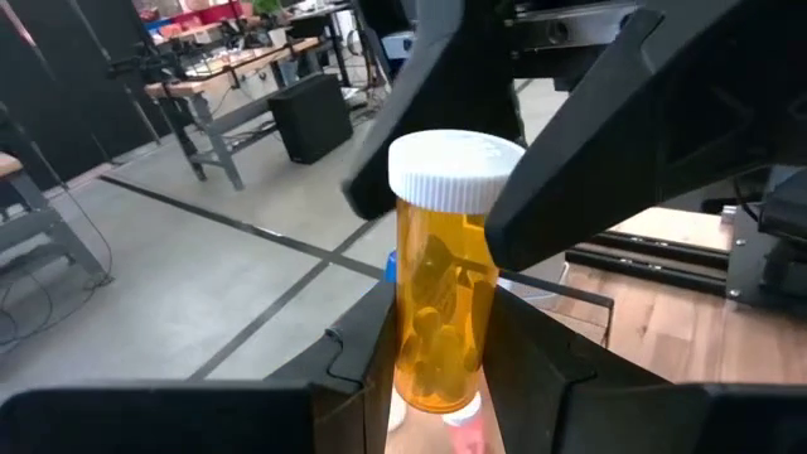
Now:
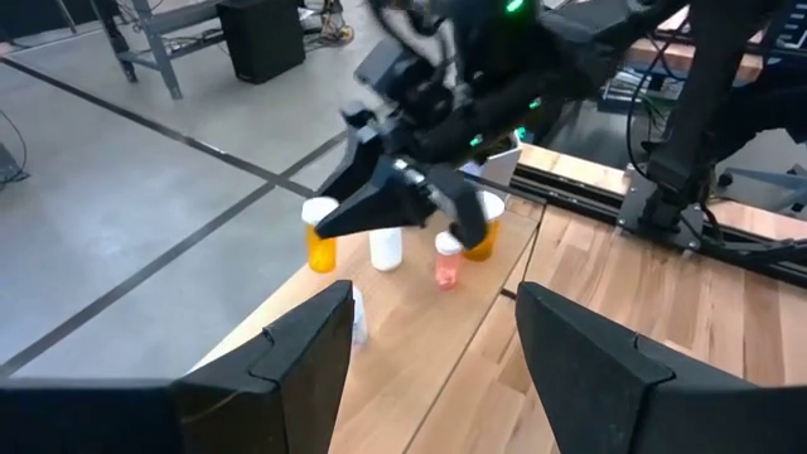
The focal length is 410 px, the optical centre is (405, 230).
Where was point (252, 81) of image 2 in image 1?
[304, 162]
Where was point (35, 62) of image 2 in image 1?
[127, 175]
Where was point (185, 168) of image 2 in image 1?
[246, 255]
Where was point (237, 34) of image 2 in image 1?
[287, 122]
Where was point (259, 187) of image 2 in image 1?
[314, 266]
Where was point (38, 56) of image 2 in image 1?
[130, 170]
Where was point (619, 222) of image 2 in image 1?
[731, 293]
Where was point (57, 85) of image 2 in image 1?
[143, 192]
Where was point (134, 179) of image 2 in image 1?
[201, 272]
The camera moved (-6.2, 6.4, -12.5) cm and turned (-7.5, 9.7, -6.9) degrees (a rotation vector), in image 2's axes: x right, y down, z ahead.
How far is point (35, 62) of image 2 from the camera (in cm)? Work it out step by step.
Same point in image 1: (127, 175)
Lens distortion: small
With the camera's turn undone = (127, 175) rotated by (7.5, -9.7, 6.9) degrees = (13, 62)
Disparity in x = 13 − 35 = -22 px
Pixels from centre = 13 − 405 = -392 px
Depth = (focal length × move right − pixels from centre × move ahead) ÷ disparity = (410 × (-6.2) − (-392) × (-12.5)) ÷ (-22) = (-2542 − 4900) ÷ (-22) = -7442 ÷ (-22) = 338.3 cm
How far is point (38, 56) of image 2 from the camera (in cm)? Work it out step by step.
Same point in image 1: (130, 170)
Lens distortion: small
With the camera's turn undone = (130, 170) rotated by (7.5, -9.7, 6.9) degrees = (17, 56)
Disparity in x = 17 − 38 = -21 px
Pixels from centre = 17 − 405 = -388 px
Depth = (focal length × move right − pixels from centre × move ahead) ÷ disparity = (410 × (-6.2) − (-388) × (-12.5)) ÷ (-21) = (-2542 − 4850) ÷ (-21) = -7392 ÷ (-21) = 352.0 cm
